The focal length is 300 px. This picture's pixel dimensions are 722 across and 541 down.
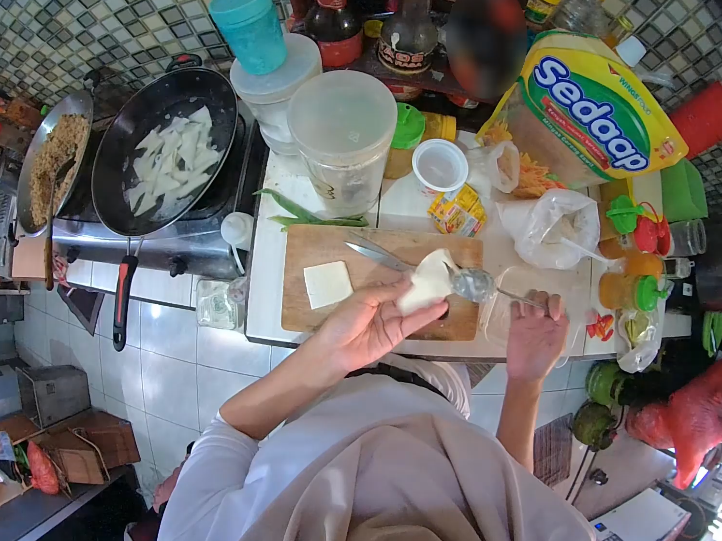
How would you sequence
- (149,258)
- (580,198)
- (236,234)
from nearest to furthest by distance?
(580,198) → (236,234) → (149,258)

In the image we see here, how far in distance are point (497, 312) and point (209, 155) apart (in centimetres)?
55.9

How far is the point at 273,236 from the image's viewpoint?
0.420 metres

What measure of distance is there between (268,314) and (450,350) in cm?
27.7

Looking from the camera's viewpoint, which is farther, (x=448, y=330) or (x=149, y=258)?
(x=149, y=258)

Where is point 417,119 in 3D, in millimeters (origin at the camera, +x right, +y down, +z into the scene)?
(67, -178, 315)

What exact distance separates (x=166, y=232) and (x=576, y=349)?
81.3cm

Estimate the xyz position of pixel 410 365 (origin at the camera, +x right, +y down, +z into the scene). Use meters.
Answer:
(0.070, 0.132, 0.398)

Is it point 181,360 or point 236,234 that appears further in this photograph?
point 181,360

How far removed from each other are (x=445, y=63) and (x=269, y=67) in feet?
0.822

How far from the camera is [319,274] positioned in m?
0.358

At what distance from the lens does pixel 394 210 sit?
42.7 cm

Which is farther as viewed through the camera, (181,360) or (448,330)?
(181,360)

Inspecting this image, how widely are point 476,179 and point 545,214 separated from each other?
12.8 cm

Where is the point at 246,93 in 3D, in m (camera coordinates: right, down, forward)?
(-0.104, -0.164, 0.224)

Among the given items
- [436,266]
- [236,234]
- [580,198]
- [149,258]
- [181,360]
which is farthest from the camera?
[181,360]

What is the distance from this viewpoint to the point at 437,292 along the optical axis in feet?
0.812

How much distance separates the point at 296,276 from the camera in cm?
36.0

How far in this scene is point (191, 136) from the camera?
0.464 m

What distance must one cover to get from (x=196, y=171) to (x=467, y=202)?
0.470 m

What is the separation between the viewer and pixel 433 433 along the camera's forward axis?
21.1 cm

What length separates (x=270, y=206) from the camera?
1.386 ft

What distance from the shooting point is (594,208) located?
0.318 metres
